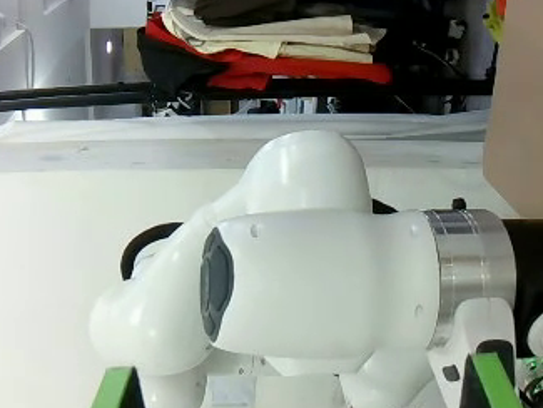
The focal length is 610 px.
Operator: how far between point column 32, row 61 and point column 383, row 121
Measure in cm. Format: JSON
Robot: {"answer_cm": 291.8}
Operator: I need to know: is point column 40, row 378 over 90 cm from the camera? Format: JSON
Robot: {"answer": true}
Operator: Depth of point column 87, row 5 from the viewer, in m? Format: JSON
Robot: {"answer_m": 5.905}
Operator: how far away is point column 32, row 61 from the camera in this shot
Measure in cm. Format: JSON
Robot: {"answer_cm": 412.2}
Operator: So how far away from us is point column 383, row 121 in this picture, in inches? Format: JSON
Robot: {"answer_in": 91.4}
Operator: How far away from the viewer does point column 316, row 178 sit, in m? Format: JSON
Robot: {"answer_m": 0.442}
